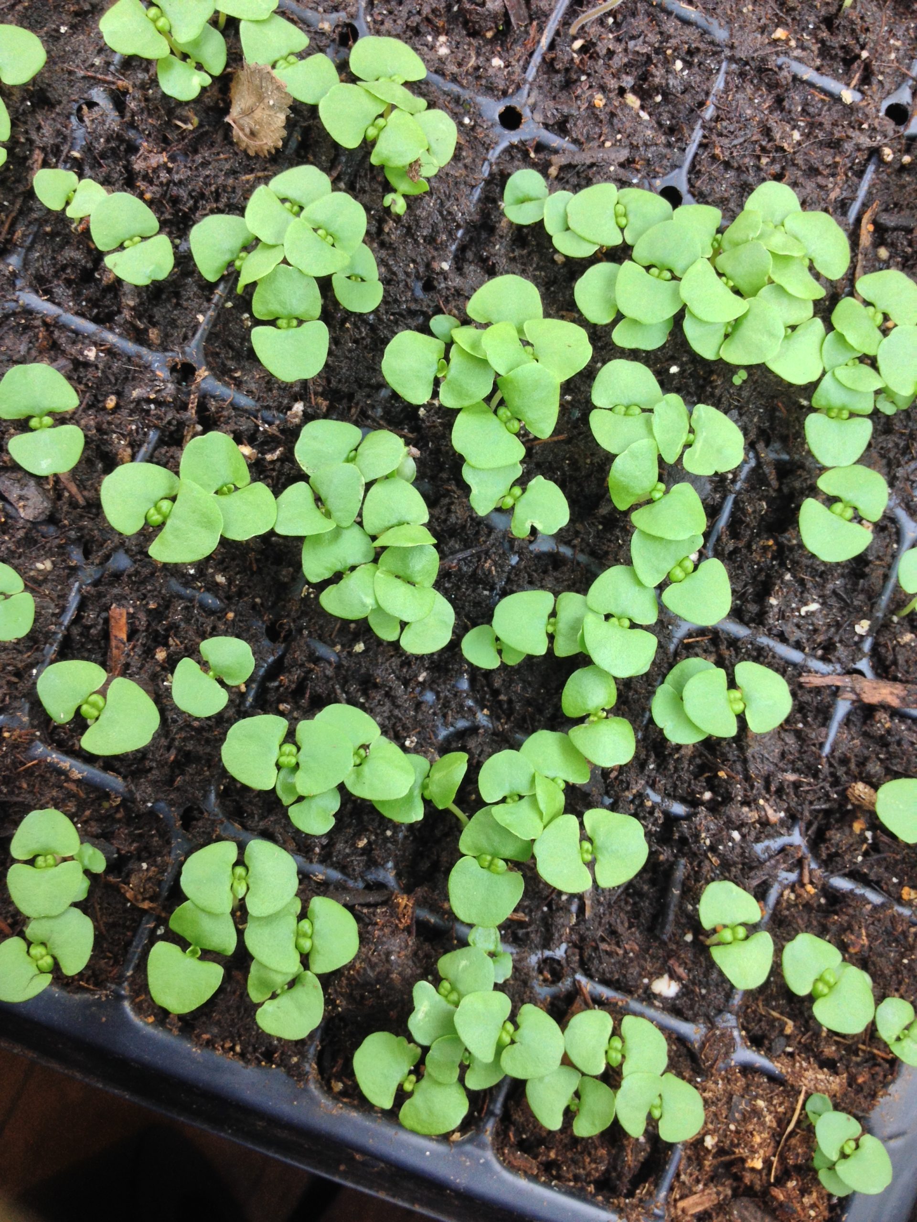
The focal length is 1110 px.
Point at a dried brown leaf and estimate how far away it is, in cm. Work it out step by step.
Position in the image: (258, 109)
Opposite edges: (256, 64), (261, 155)
Size in pixels = √((261 − 256)² + (155 − 64)²) = 91 px
True size ≈ 1.4 cm
Distance = focal length × true size / size in pixels = 1110 × 1.4 / 91 = 17.1 cm
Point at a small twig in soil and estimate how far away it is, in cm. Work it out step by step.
Position in the image: (787, 1133)
Opposite edges: (771, 1182), (805, 1088)
Size in pixels = √((805 − 771)² + (1182 − 1088)²) = 100 px
True size ≈ 1.6 cm
Distance = focal length × true size / size in pixels = 1110 × 1.6 / 100 = 17.8 cm
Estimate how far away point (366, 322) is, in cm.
17.7
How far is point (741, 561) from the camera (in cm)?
18.2
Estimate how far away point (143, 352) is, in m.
0.173
